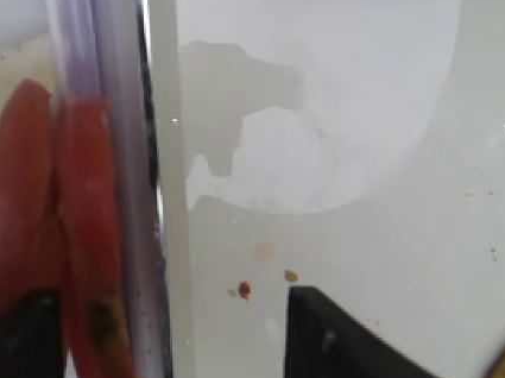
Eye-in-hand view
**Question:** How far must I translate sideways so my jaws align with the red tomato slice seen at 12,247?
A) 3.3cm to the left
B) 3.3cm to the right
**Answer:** A

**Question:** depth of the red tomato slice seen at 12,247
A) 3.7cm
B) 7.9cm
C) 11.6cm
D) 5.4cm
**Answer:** C

